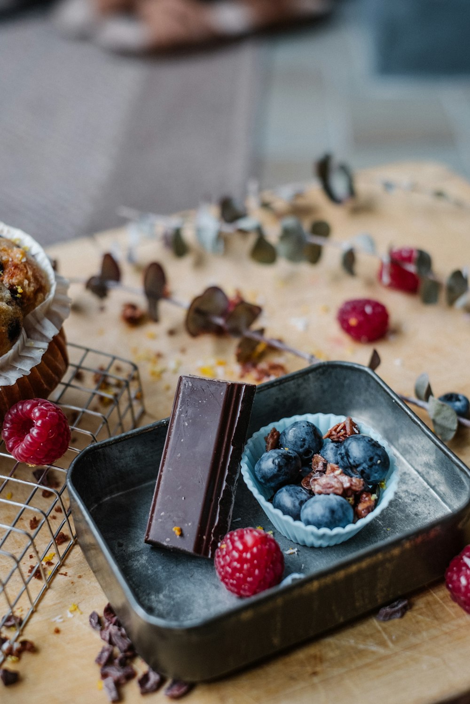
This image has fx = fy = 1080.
Along the viewing direction, how far away is the paper muffin liner at pixel (298, 526)? Tell me briefly. -> Looks like 32.1 centimetres.
Along the viewing direction, how far away is the dark chocolate piece at pixel (200, 465)? Tell me briefly. -> Looks like 32.5 centimetres.
Along the viewing direction, how far away is the red raspberry at pixel (248, 561)? Tell me briefly. -> Looks like 30.7 centimetres.
Along the viewing direction, how far away is the blueberry at pixel (327, 511)? Tell me briefly. -> Looks like 31.8 centimetres.
Along the viewing direction, how far away is pixel (158, 567)? Tell me briefly. -> Looks like 32.6 centimetres.
Along the viewing direction, how far away is pixel (383, 407)? Tell me briefly. -> Looks like 35.8 centimetres.
How much distance lies between the blueberry at pixel (327, 511) and the paper muffin liner at pixel (298, 526), point to point? Tell me briefly. -> roughly 1.0 centimetres
